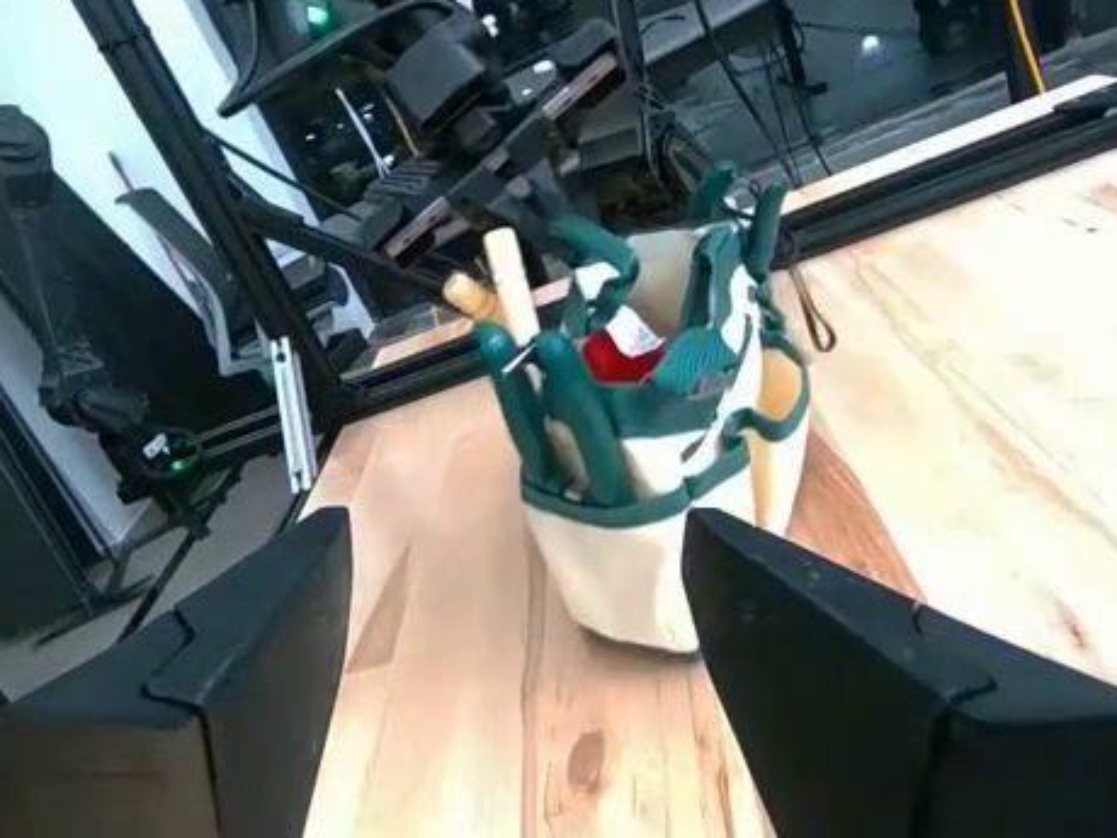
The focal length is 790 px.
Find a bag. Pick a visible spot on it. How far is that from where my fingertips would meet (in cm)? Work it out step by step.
Where the fingertips would meet: pixel (534, 535), depth ≈ 10.9 cm
Bag: pixel (644, 450), depth ≈ 29.6 cm
Forward = object depth - fingertip depth = 29.6 - 10.9 = 18.7 cm
Right of the fingertips ≈ 5.9 cm
Down from the fingertips ≈ 0.0 cm
Total distance = sqrt(forward^2 + right^2 + down^2) = sqrt(18.7^2 + 5.9^2 + 0.0^2) = 19.6 cm
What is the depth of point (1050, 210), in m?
0.55
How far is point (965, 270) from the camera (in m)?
0.53
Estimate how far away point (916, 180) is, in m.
0.66
